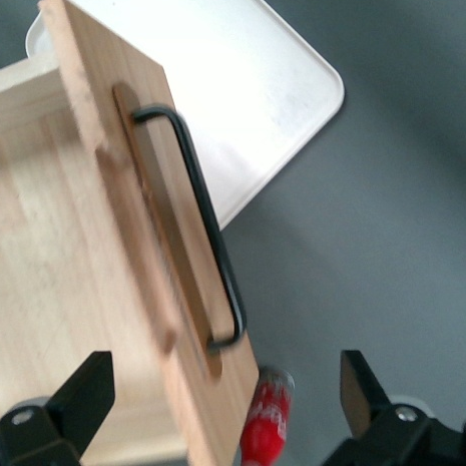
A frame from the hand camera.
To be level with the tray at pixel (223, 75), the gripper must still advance 0.364 meters.
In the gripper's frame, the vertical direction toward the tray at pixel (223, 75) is up.
